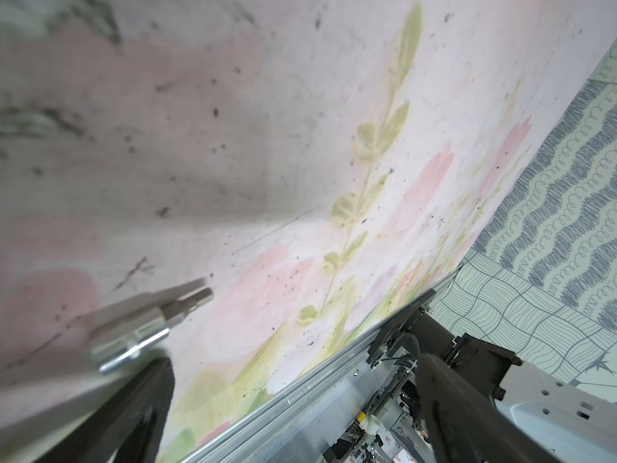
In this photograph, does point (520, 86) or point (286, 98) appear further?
point (520, 86)

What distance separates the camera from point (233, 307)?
0.352 ft

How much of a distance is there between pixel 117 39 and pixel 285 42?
3.7 centimetres

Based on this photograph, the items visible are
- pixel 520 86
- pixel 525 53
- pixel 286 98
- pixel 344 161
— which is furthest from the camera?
pixel 520 86

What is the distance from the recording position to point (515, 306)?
604mm

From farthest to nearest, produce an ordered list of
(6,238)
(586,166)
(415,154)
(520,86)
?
(586,166), (520,86), (415,154), (6,238)

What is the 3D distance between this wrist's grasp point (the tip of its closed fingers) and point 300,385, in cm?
16.3

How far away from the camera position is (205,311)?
9.6cm

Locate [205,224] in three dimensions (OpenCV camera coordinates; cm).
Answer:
(-3.1, -0.2, 7.5)

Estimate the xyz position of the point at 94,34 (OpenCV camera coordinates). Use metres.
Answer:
(-0.036, -0.031, 0.040)

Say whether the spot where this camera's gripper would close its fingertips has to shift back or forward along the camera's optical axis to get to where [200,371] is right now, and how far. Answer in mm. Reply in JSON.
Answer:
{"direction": "forward", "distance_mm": 18}

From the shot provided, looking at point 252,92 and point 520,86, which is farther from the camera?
point 520,86

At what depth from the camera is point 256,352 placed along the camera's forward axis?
0.467 feet

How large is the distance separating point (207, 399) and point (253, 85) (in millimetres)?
139

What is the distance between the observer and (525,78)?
0.21 m

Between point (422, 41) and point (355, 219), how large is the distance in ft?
0.25

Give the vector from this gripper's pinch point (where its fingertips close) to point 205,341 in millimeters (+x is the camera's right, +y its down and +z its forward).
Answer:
(-37, -6, 9)

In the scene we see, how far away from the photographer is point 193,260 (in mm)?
79

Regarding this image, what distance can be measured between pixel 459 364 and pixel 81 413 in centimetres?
38.3

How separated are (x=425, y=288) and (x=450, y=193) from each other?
241mm

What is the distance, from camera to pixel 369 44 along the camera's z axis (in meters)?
0.08

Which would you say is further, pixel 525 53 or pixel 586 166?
pixel 586 166

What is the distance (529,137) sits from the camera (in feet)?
1.22

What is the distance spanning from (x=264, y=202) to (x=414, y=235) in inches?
7.13

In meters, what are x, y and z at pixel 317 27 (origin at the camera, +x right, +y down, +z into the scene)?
(0.002, -0.050, 0.067)

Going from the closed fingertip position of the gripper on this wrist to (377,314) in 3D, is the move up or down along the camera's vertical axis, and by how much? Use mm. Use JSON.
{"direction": "down", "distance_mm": 38}

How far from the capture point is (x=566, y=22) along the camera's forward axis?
0.689ft
